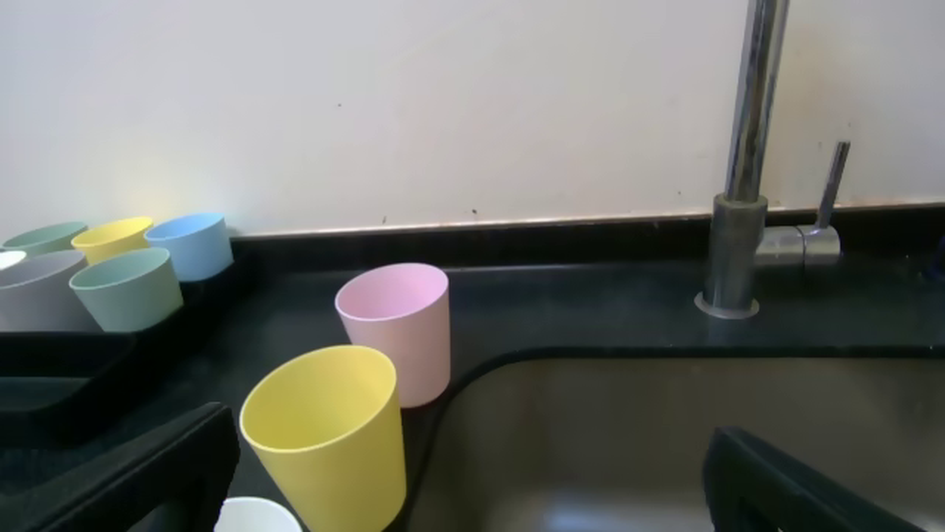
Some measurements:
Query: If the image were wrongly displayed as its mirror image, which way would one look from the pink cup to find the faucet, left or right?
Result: Left
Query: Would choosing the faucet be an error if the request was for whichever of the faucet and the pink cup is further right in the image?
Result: No
